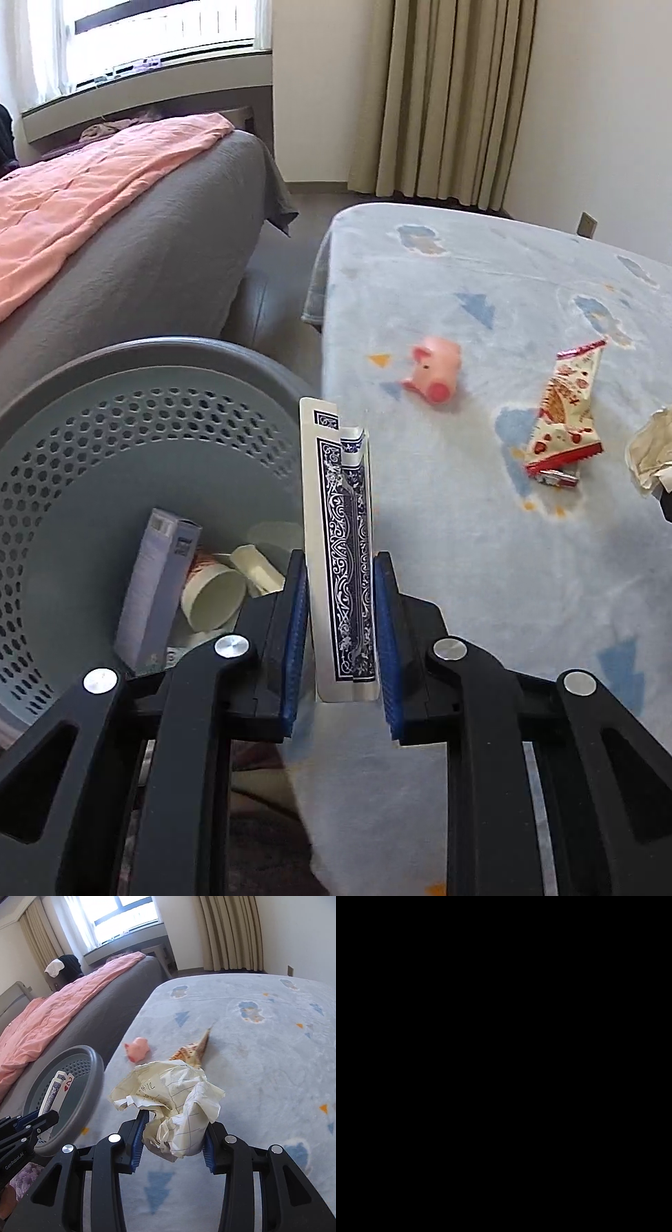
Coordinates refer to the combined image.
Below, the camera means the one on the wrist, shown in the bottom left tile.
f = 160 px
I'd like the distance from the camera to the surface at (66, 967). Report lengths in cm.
136.0 cm

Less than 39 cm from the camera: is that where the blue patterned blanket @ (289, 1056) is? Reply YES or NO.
YES

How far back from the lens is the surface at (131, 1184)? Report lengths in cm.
14.0 cm

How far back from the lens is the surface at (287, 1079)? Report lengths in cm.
17.0 cm

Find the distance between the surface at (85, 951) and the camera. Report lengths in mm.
1857 mm

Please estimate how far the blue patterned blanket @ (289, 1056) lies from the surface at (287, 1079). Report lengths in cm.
4.5 cm

